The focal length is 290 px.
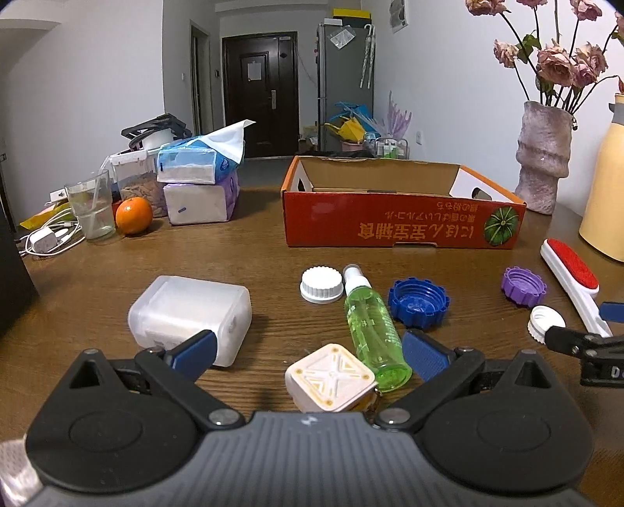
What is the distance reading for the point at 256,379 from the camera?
0.19m

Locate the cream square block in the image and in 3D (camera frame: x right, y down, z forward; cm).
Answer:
(331,377), at (1.2, 6.7, 15.7)

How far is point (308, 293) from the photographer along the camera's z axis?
0.27 m

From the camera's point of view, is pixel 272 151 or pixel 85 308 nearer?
pixel 85 308

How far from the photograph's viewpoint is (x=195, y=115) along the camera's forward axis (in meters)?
3.12

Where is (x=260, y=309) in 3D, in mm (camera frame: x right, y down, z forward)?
(-45, 45, 259)

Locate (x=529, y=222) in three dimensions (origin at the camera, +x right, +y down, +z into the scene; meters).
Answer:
(0.422, -0.073, 0.447)

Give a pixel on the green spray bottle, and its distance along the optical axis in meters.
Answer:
(373,332), 0.192 meters

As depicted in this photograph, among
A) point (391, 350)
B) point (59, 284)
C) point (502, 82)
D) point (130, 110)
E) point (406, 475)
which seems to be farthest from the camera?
point (130, 110)

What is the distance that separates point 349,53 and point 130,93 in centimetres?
216.6

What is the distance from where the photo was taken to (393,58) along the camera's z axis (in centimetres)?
192.8

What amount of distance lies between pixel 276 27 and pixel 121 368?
498.0 cm

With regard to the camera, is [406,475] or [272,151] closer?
[406,475]

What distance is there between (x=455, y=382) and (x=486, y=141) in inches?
51.65

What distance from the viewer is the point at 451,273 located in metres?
0.30

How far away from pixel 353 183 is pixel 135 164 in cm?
39.9

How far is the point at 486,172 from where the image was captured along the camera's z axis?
1071mm

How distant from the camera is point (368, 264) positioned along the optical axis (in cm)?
32.2

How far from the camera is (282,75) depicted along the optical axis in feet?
12.80
